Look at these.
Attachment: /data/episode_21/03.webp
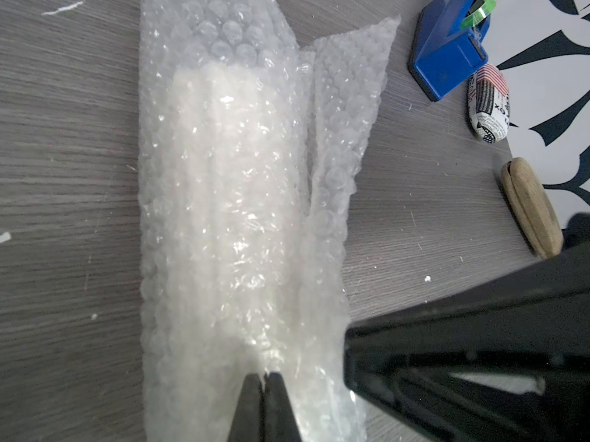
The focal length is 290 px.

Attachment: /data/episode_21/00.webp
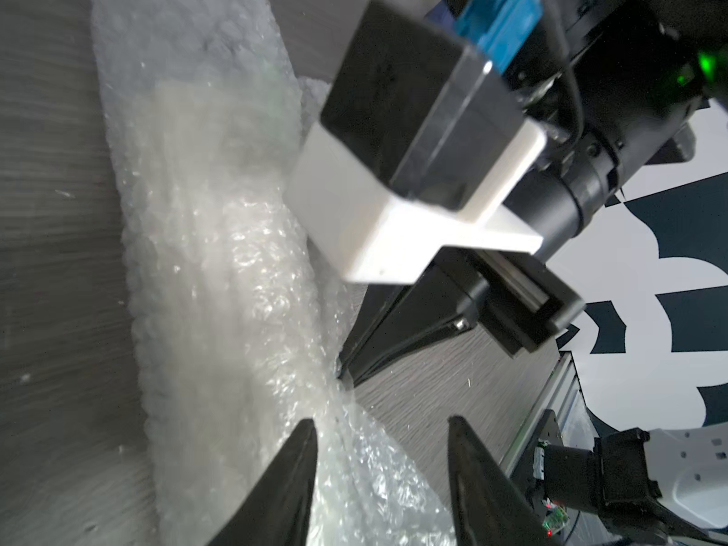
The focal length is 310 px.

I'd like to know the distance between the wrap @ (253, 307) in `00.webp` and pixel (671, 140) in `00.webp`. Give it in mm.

205

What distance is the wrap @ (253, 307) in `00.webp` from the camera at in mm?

121

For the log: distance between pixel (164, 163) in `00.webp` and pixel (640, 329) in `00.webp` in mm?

767

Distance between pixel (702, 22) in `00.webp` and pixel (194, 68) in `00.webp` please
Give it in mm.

183

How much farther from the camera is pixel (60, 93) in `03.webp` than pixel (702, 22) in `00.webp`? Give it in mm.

33

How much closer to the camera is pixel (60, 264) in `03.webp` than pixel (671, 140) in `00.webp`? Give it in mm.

27

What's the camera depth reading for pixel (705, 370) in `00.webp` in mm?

520

